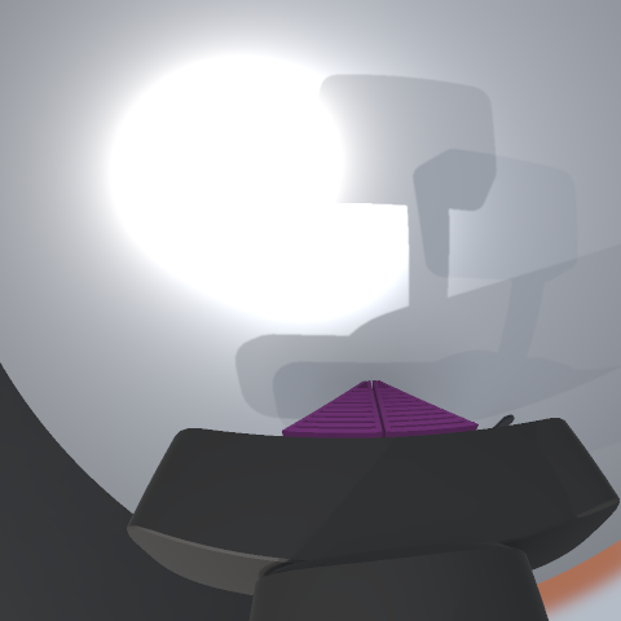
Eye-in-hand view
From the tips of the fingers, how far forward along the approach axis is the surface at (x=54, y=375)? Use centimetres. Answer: About 0.8 centimeters.
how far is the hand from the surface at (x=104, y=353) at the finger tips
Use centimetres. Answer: About 15.1 centimeters.
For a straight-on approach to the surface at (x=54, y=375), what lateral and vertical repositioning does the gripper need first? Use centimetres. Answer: Left by 22.9 centimeters; down by 1.7 centimeters.
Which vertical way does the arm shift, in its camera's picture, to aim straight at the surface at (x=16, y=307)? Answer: Up.
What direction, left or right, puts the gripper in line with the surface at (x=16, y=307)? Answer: Left.
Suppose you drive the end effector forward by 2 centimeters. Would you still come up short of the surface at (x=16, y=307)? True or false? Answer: False.
